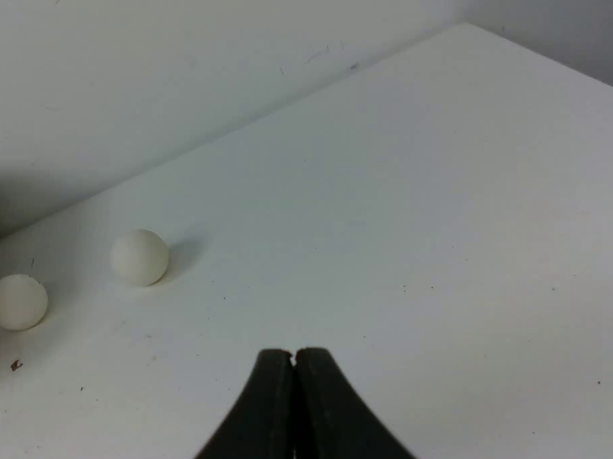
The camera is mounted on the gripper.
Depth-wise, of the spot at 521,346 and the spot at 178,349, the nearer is the spot at 521,346.
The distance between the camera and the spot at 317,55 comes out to 578 millimeters.
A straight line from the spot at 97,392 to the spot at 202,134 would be 297 millimeters long.
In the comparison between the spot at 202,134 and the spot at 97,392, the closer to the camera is the spot at 97,392.
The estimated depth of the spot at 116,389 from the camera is 358 millimeters.
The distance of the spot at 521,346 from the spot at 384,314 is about 72 millimeters.
